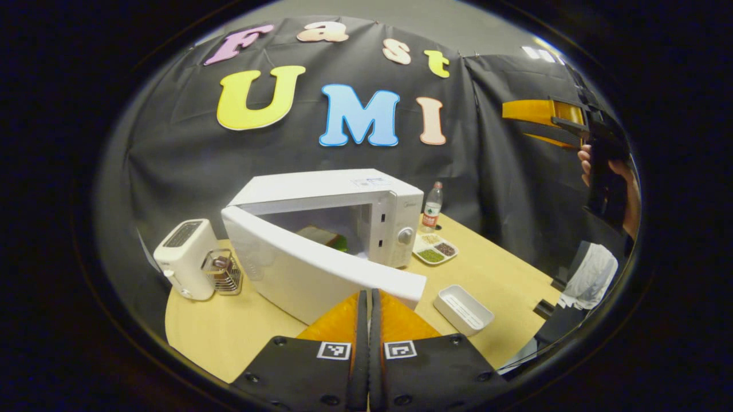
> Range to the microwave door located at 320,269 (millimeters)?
~166 mm
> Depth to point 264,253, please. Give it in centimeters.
~21.7 cm
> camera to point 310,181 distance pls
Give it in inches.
~18.8 in
